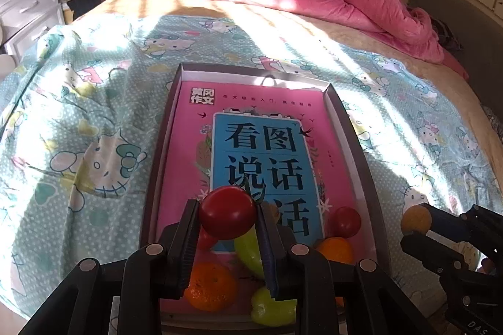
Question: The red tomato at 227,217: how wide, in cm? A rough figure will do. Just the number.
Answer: 3

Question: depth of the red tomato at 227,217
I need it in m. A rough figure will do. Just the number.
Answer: 0.10

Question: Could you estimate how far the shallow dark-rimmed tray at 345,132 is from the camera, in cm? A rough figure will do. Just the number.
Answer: 26

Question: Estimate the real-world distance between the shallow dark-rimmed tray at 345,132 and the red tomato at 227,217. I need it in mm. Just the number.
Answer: 225

